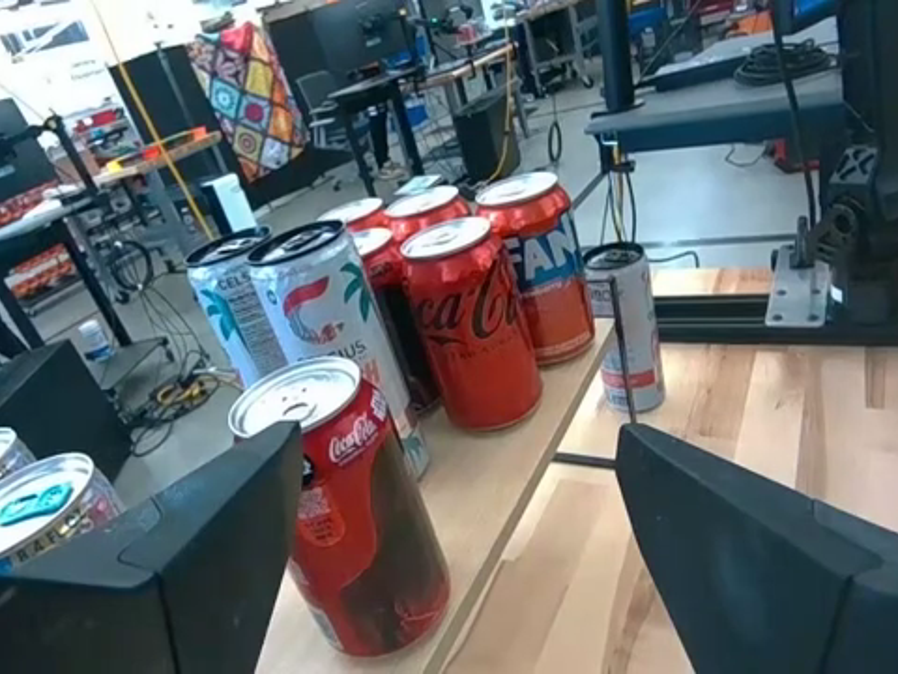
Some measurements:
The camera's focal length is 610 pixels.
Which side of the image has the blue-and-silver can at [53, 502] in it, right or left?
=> left
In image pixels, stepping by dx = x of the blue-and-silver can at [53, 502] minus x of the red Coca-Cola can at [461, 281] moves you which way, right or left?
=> left
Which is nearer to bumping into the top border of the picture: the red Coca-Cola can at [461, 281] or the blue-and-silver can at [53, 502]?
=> the red Coca-Cola can
